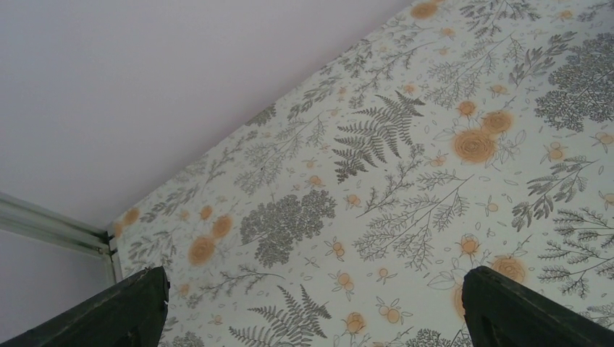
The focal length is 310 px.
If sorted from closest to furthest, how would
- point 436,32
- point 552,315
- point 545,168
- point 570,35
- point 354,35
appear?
point 552,315 → point 545,168 → point 570,35 → point 436,32 → point 354,35

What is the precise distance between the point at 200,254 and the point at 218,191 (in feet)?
0.307

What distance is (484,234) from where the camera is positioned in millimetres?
311

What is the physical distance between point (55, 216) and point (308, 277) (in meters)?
0.387

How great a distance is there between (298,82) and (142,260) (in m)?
0.362

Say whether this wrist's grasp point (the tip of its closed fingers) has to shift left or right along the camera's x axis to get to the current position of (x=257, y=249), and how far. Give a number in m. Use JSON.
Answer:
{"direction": "left", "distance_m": 0.065}

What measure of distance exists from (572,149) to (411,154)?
0.160 m

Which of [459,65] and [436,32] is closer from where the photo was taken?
[459,65]

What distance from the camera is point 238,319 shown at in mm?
353

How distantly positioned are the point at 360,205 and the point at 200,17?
0.298m

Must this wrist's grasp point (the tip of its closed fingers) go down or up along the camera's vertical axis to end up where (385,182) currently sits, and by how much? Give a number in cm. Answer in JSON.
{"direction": "up", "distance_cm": 2.3}

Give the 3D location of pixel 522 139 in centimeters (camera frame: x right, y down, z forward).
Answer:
(23.7, -3.6, 34.4)

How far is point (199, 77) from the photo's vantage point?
0.430 meters

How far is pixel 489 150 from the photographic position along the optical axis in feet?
1.154

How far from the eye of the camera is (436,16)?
18.91 inches

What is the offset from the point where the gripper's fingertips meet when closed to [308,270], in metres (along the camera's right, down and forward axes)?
(-0.002, 0.076, 0.259)

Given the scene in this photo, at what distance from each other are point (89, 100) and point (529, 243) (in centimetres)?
50.8

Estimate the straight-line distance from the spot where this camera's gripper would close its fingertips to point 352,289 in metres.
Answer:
0.253

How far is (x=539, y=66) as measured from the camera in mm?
380

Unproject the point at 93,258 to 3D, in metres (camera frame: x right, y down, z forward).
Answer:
(-0.338, 0.135, 0.487)

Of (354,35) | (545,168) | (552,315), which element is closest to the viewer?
(552,315)

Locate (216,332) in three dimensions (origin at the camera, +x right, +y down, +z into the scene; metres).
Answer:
(-0.105, 0.182, 0.355)

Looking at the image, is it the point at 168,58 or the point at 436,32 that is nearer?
the point at 168,58

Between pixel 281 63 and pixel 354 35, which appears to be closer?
pixel 281 63

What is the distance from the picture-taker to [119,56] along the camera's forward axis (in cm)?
36.1

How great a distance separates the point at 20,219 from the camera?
410mm

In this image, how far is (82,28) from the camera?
327 millimetres
